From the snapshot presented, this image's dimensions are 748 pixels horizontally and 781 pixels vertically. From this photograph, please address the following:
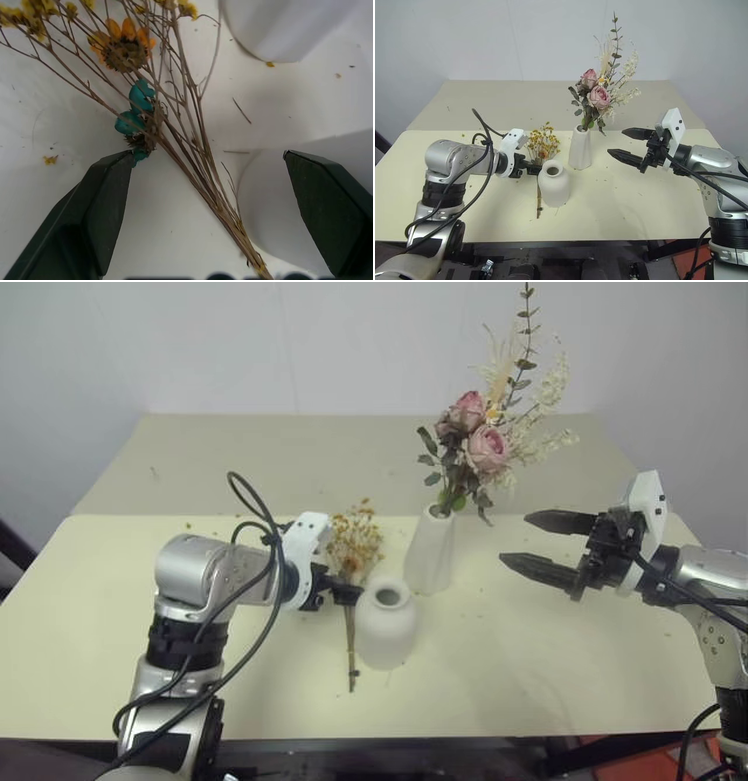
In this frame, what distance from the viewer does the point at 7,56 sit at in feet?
0.407

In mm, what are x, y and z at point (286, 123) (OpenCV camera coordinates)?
(82, -14, 187)

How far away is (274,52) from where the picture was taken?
0.174m

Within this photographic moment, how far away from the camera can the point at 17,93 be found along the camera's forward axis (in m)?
0.124

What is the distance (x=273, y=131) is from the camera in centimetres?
18.1

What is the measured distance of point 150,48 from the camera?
0.142 m

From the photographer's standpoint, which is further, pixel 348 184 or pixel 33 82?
pixel 33 82

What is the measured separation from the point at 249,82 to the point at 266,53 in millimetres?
25

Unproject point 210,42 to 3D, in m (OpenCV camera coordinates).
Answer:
(0.018, -0.075, 0.173)

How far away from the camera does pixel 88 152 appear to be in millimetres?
132

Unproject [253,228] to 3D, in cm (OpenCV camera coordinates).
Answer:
(4.3, 5.7, 15.0)

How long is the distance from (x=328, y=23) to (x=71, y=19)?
15.4 cm

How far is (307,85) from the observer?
0.668ft

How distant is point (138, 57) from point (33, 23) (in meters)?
0.058

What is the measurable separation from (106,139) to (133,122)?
2.3cm

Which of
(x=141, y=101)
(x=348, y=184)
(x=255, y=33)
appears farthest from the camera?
(x=255, y=33)

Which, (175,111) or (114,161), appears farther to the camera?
(175,111)

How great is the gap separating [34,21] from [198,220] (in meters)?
0.149

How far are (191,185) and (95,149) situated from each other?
0.210 feet

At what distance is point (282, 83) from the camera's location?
19.3 centimetres

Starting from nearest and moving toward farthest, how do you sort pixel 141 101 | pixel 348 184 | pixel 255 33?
pixel 348 184
pixel 141 101
pixel 255 33

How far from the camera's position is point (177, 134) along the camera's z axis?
0.150 m

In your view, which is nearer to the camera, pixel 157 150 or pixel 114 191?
pixel 114 191
